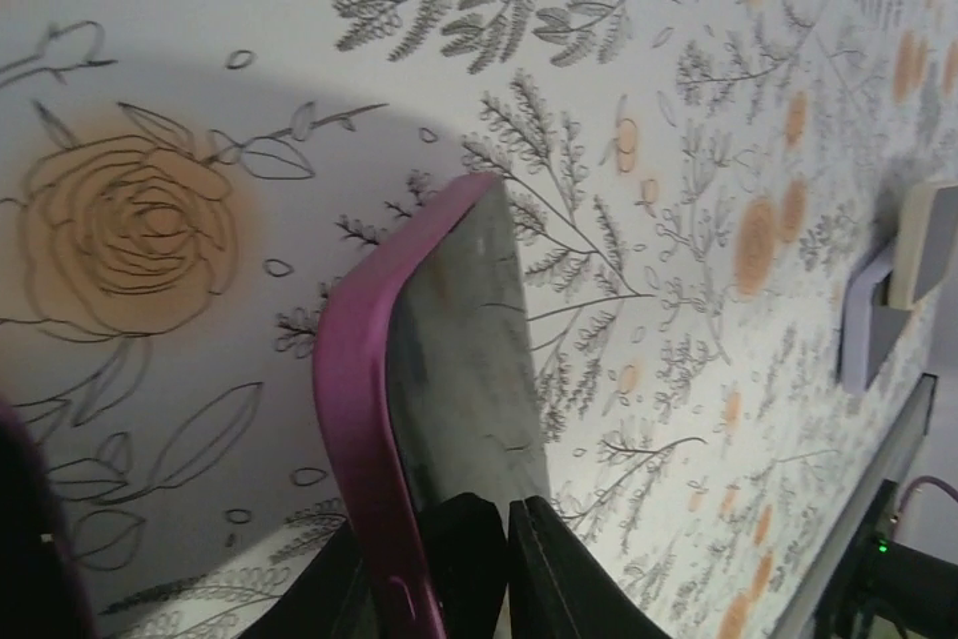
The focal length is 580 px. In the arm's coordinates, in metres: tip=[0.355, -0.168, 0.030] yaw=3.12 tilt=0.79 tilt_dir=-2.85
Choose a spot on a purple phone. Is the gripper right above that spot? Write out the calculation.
Purple phone: pixel (425, 393)
Going straight down, the gripper lands at: (456, 526)
Error right in the picture ≈ -0.006 m
Error up in the picture ≈ 0.025 m
Picture right, in the arm's axes = (cos(yaw), sin(yaw)) = (cos(3.12), sin(3.12)) = (-1.000, 0.022)
Picture up, in the arm's axes = (-sin(yaw), cos(yaw)) = (-0.022, -1.000)
Move = error right × picture right + error up × picture up = -0.006 × (-1.000, 0.022) + 0.025 × (-0.022, -1.000) = (0.005, -0.025) m
Goal = tip + move = (0.355, -0.168) + (0.005, -0.025) = (0.360, -0.193) m
Distance to move = √(0.005² + (-0.025)²) = 0.025 m
Lined up (within 0.02 m)? 0.025 ≥ 0.02, so no
